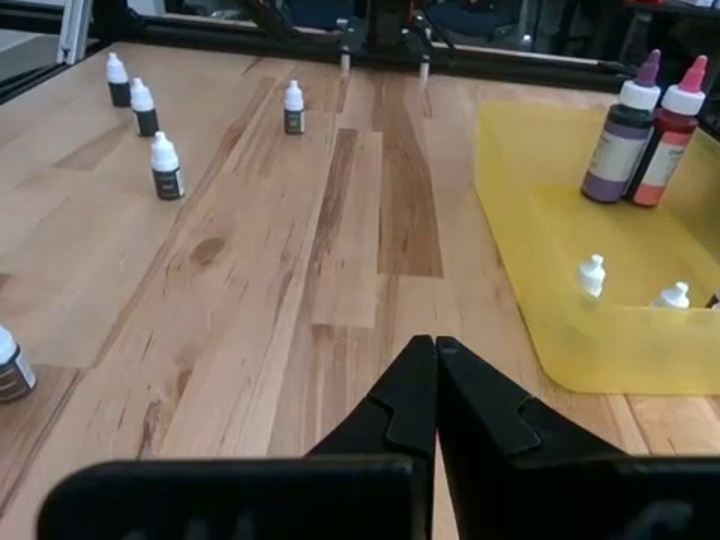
- Quick check: how far is the spot at [260, 446] from the spot at [582, 371]? In centimeters, please. Just the number.
= 16.0
- Quick check: how far is the spot at [683, 27] from the spot at [378, 129]? In centimeters, please. Just the number.
= 264.5
- Quick check: how far is the spot at [677, 167] from the spot at [147, 206]? In centimeters, please. Just the number.
= 42.8
- Which of the spot at [686, 374] and the spot at [147, 206] is the camera farther from?
= spot at [147, 206]
